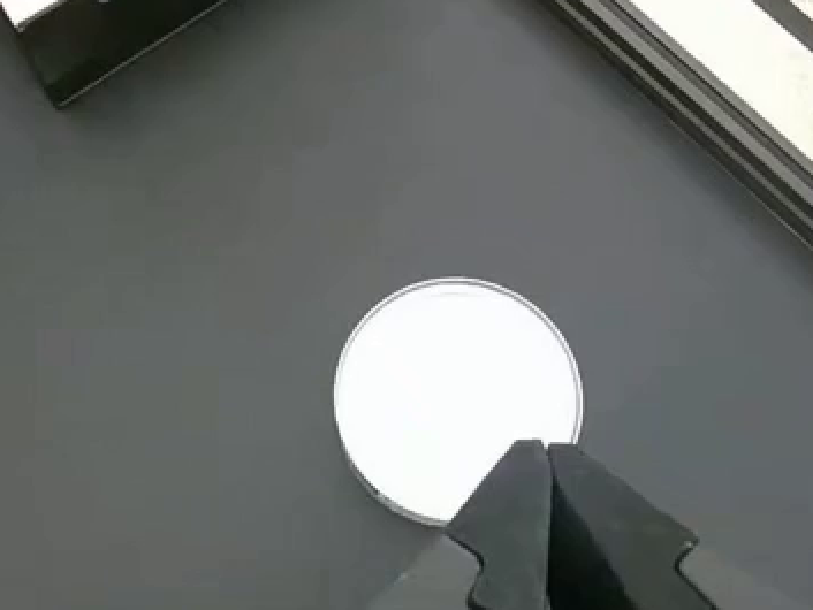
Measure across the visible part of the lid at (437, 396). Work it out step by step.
Real span: about 8.4 cm
Endpoints: (349, 452), (552, 325)
Apparent span = sqrt((552 - 349)^2 + (452 - 325)^2) = 239 px
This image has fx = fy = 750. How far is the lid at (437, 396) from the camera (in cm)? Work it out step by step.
Distance = focal length * real span / apparent span = 750 * 8.4 / 239 = 26.4 cm
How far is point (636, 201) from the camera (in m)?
0.330
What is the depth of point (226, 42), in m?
0.320
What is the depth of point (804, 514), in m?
0.296
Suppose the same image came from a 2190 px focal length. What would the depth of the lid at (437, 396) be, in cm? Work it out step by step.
Distance = focal length * real span / apparent span = 2190 * 8.4 / 239 = 77.0 cm
